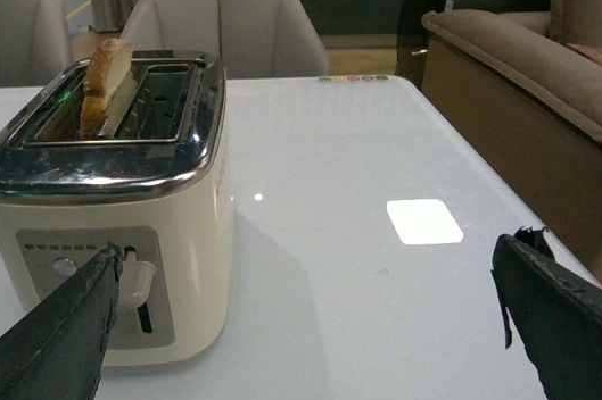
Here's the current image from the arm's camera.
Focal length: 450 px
Lateral offset, tool tip to the bread at pixel 109,85 in mm?
116 mm left.
Is the toaster at pixel 140,189 at a distance of less than 70 mm from the tips of the gripper fingers?
No.
